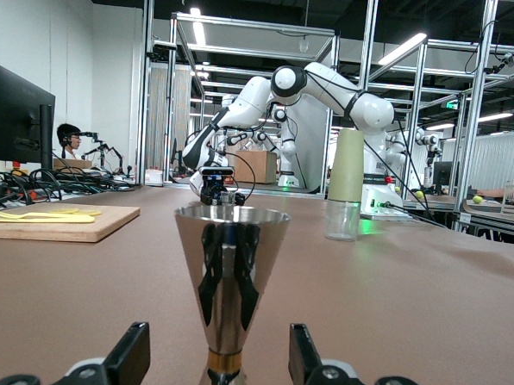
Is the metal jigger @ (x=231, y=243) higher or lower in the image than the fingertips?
In the image, the metal jigger @ (x=231, y=243) appears higher than the fingertips.
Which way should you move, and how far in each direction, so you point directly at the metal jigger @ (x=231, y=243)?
Right by 1 centimetre, then up by 6 centimetres.
